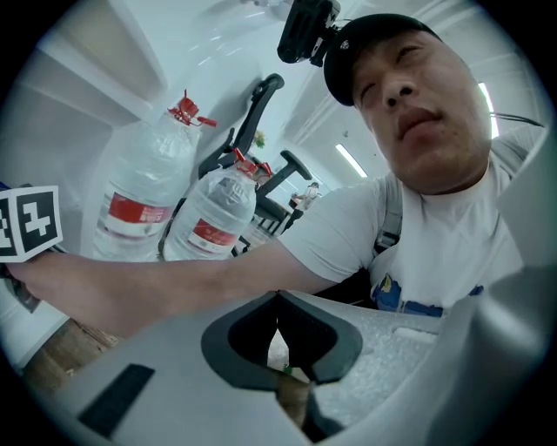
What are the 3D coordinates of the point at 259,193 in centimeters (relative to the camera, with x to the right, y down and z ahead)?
(-9.4, -15.9, 70.3)

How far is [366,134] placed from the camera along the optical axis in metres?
2.939

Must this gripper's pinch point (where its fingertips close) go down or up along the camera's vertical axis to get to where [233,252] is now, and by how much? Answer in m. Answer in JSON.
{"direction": "down", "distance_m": 0.132}

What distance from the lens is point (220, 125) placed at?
0.721 meters

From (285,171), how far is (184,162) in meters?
0.537

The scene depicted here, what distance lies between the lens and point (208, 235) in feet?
1.430

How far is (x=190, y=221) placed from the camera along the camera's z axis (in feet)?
1.354

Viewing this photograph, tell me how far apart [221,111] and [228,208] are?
681 mm

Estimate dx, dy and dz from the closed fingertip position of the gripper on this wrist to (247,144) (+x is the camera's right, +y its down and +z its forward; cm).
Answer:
(-16.1, -46.4, 50.5)

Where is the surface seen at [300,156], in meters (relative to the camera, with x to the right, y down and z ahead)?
(0.807, -2.261, 4.132)

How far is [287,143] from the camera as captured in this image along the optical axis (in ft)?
12.944

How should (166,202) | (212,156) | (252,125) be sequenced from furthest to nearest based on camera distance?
(212,156), (252,125), (166,202)

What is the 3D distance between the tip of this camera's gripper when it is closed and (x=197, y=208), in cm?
42.5

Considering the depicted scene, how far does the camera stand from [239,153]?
0.530m

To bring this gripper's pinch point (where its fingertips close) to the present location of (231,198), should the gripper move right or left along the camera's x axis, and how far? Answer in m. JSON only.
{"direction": "left", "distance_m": 0.162}

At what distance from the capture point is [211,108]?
531 mm

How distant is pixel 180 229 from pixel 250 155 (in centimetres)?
97.6

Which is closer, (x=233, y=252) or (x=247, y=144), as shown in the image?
(x=247, y=144)

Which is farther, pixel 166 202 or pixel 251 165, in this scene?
pixel 251 165

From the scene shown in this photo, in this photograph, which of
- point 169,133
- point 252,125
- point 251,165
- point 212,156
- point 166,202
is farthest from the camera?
point 212,156

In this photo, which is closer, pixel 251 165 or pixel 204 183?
pixel 204 183

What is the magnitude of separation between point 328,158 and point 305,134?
1179 millimetres

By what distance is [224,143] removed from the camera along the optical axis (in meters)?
0.710

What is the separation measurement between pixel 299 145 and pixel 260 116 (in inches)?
158.85

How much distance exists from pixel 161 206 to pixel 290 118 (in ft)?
12.129

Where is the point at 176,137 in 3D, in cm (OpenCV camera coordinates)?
(-23.5, -20.0, 22.7)

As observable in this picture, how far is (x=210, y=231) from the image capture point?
434 millimetres
